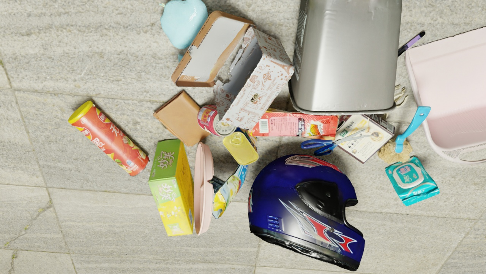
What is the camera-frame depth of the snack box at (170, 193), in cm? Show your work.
Edges: (161, 140), (182, 235)
True size parallel to the image plane ≈ 25.7 cm
Size in pixels = √((182 - 161)² + (235 - 140)²) = 97 px
Focal length ≈ 350 px
Distance = focal length × true size / size in pixels = 350 × 25.7 / 97 = 92.7 cm
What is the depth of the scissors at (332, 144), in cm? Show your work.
Edges: (302, 148), (378, 133)
True size parallel to the image plane ≈ 18.6 cm
Size in pixels = √((378 - 302)² + (148 - 133)²) = 77 px
Distance = focal length × true size / size in pixels = 350 × 18.6 / 77 = 84.5 cm
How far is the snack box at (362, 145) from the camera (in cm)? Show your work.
Edges: (335, 135), (394, 135)
True size parallel to the image plane ≈ 14.3 cm
Size in pixels = 394 - 335 = 59 px
Distance = focal length × true size / size in pixels = 350 × 14.3 / 59 = 84.8 cm
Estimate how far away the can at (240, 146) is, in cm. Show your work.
Edges: (233, 132), (255, 161)
True size parallel to the image plane ≈ 9.1 cm
Size in pixels = √((255 - 233)² + (161 - 132)²) = 36 px
Distance = focal length × true size / size in pixels = 350 × 9.1 / 36 = 88.5 cm
